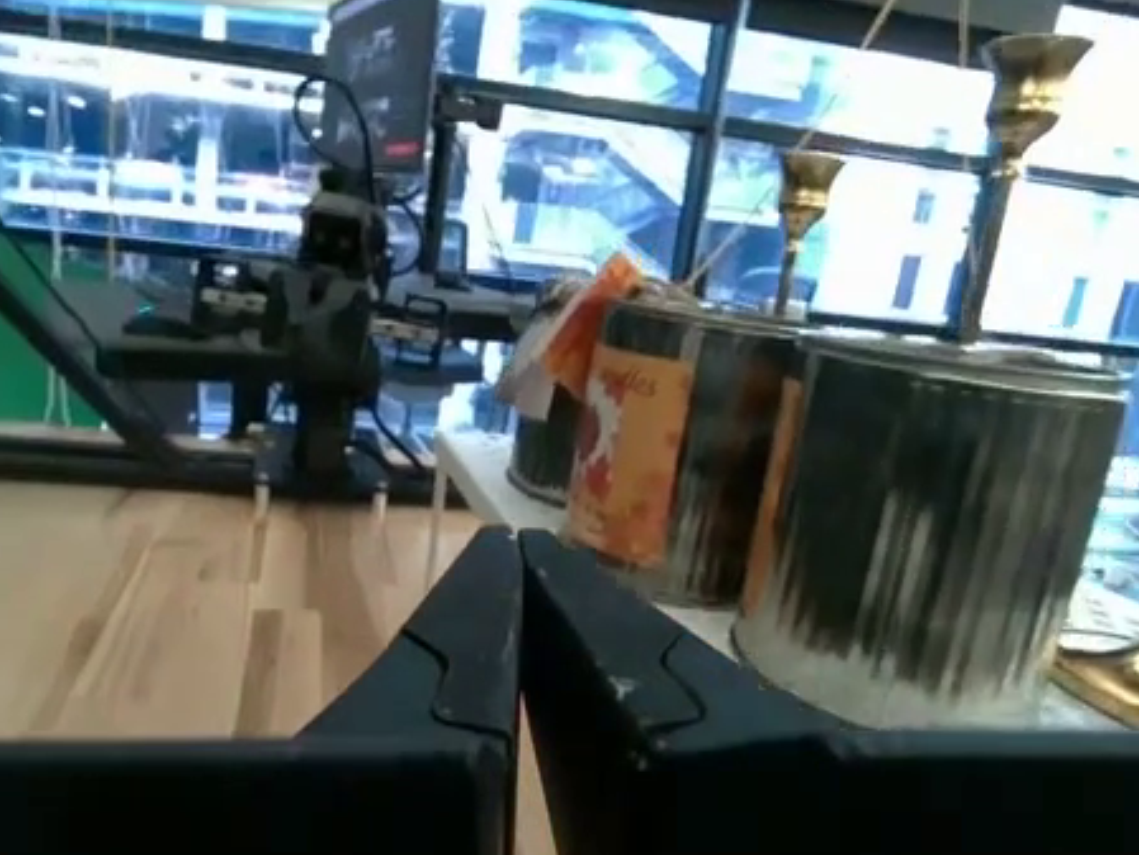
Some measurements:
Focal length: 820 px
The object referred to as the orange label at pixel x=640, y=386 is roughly 67 mm long.
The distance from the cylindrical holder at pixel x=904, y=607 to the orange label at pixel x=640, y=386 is 101 mm.
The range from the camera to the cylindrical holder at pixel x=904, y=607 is 192 mm.
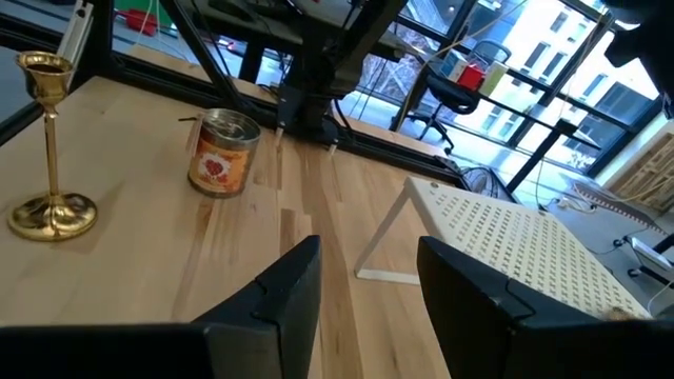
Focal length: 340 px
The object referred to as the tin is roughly 114 mm long.
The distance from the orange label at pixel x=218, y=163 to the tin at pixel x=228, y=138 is 35 mm.
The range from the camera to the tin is 400 mm.
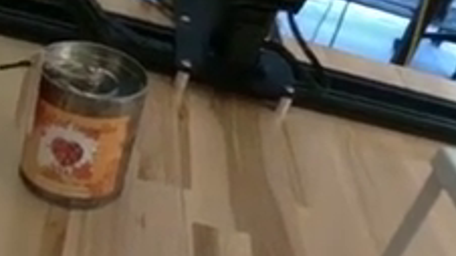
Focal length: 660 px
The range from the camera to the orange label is 430 mm.
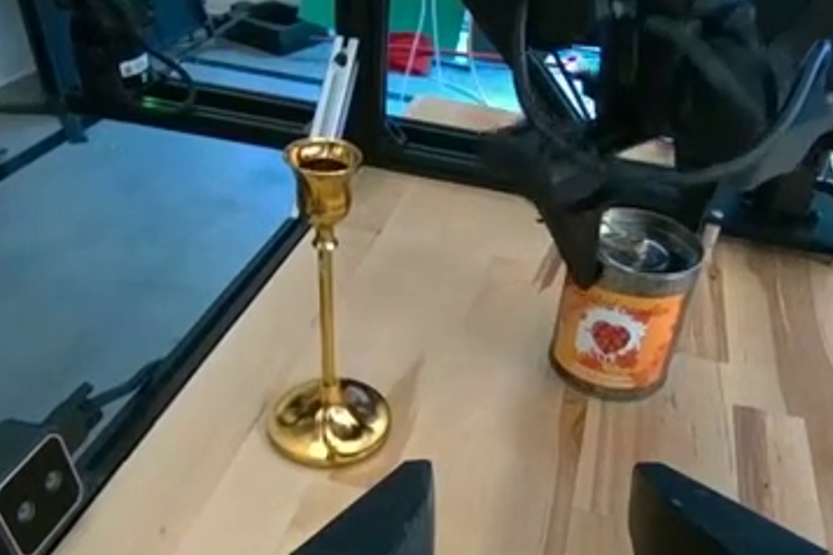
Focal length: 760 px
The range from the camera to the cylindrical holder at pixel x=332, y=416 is 406 mm.
